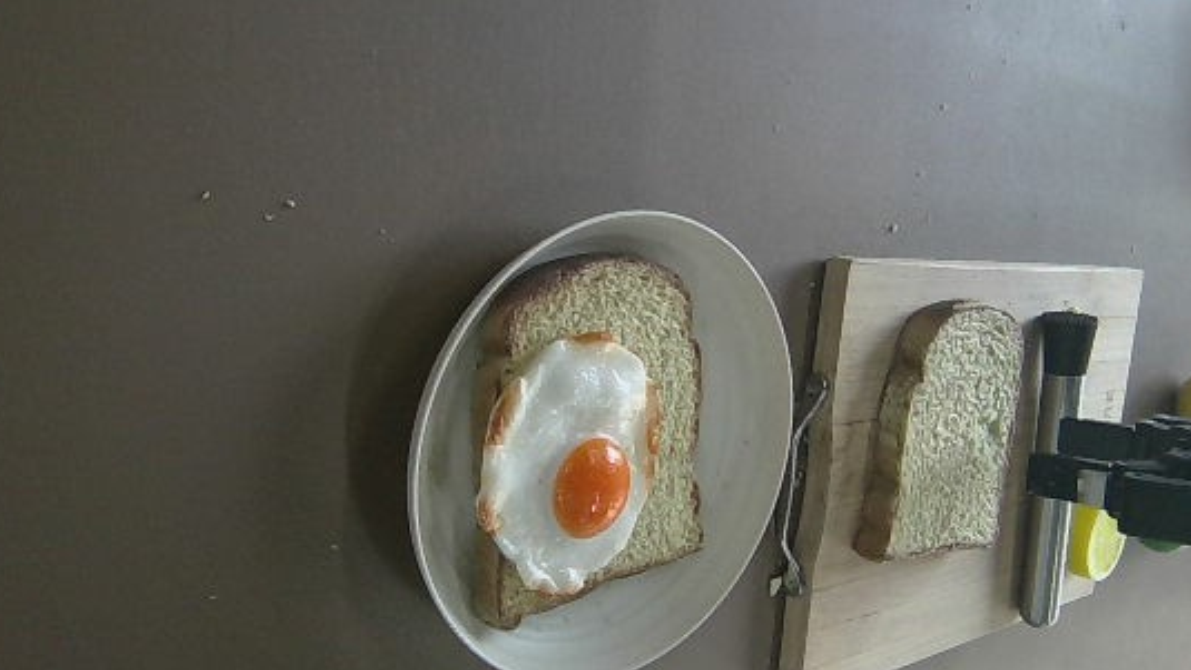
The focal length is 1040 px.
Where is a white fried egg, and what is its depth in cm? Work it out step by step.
Location: (573, 432)
Edges: (548, 590), (588, 335)
Size in pixels = √((588 - 548)² + (590 - 335)²) = 258 px
Real size ≈ 10.2 cm
Depth = focal length × real size / size in pixels = 1040 × 10.2 / 258 = 41.1 cm
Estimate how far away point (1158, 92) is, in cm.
73.0
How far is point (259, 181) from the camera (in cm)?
33.9
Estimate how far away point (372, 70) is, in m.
0.358
